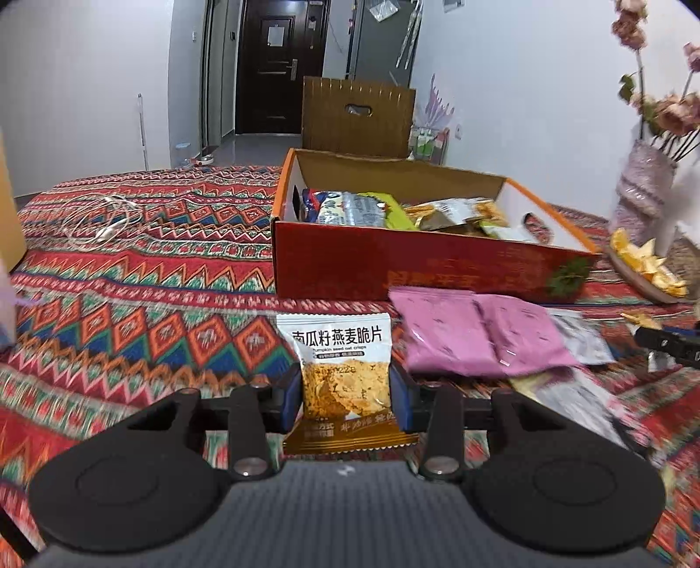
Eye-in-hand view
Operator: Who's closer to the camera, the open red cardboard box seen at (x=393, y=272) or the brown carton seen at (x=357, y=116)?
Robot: The open red cardboard box
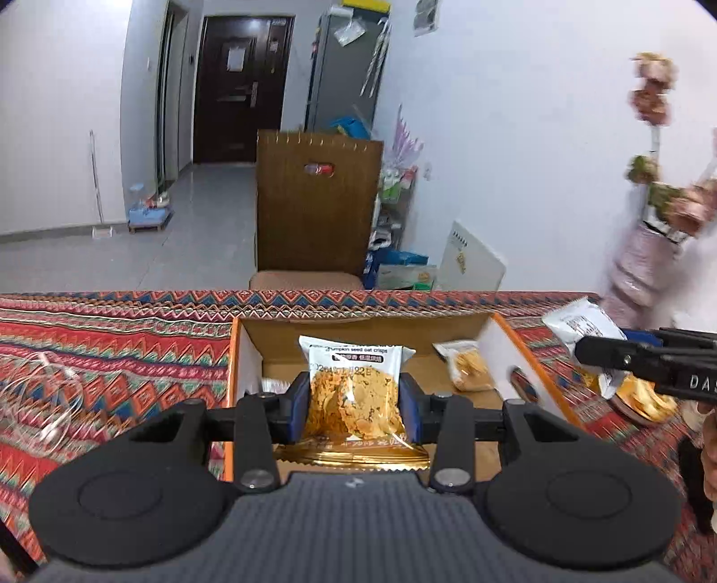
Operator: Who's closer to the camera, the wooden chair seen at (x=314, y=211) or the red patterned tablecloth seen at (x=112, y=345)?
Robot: The red patterned tablecloth
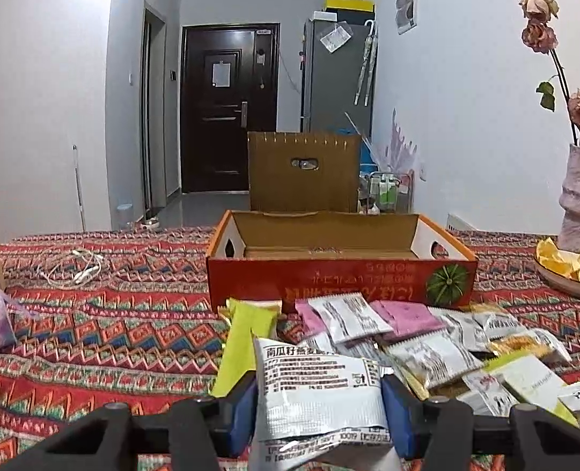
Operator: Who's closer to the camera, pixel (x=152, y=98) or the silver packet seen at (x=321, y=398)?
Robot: The silver packet seen at (x=321, y=398)
